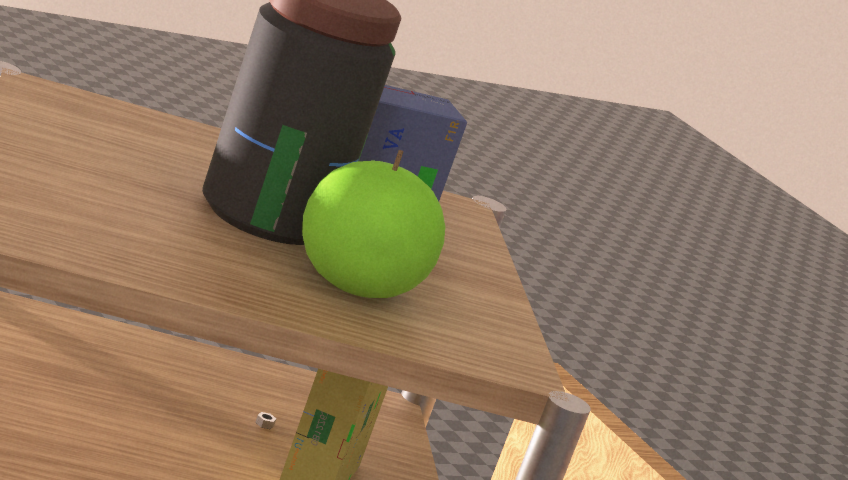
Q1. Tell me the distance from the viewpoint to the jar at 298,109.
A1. about 104.2 cm

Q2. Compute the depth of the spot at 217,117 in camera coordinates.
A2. about 563.8 cm

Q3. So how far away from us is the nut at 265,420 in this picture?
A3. about 118.0 cm

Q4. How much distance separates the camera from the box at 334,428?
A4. about 108.9 cm

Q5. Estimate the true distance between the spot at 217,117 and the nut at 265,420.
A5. about 450.2 cm

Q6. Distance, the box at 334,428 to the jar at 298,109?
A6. about 16.9 cm

